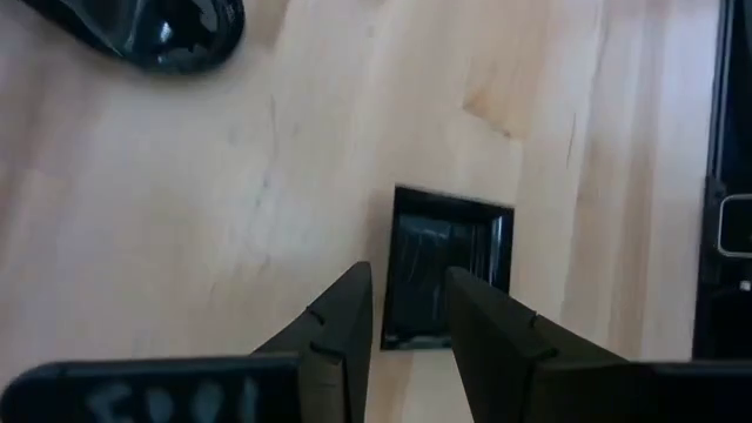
* **lateral correction for the small square black plate at (450,230):** right
* **the small square black plate at (450,230) axial distance ahead of gripper:** 0.06 m
